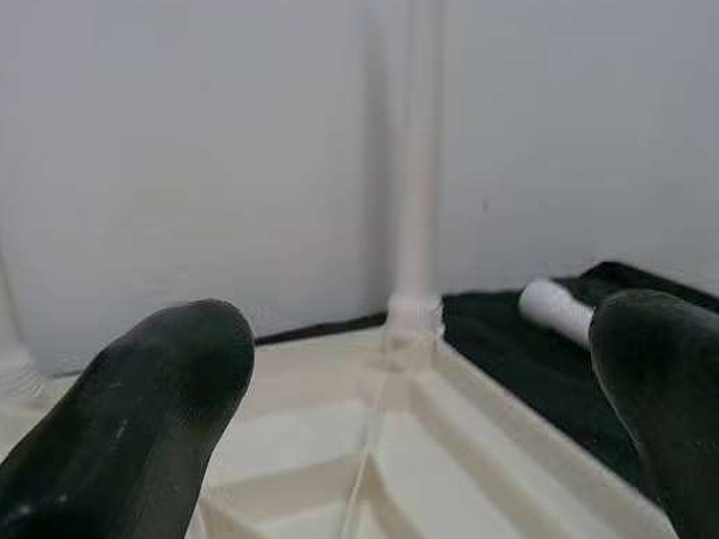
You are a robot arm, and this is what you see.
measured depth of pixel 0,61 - 39 cm
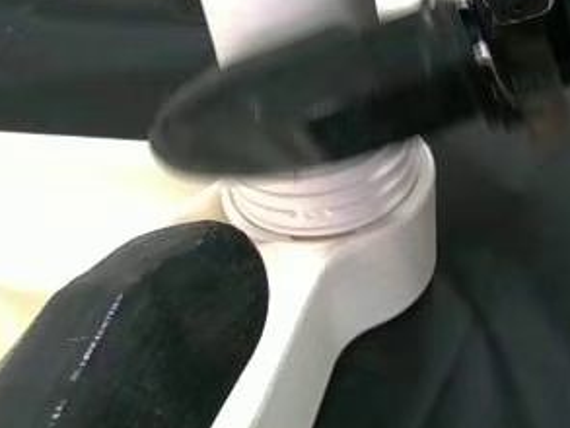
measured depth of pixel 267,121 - 15 cm
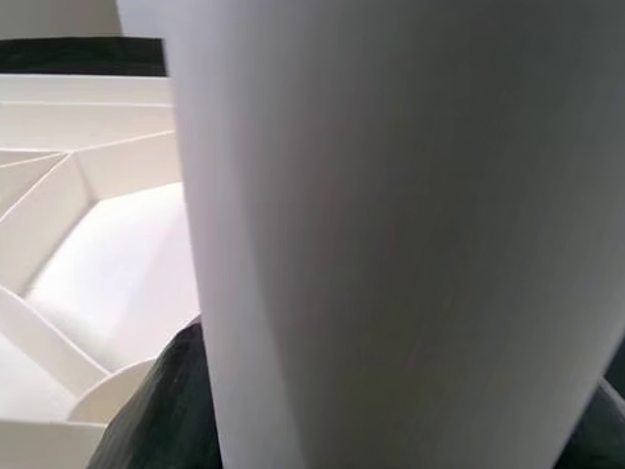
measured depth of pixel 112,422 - 6 cm
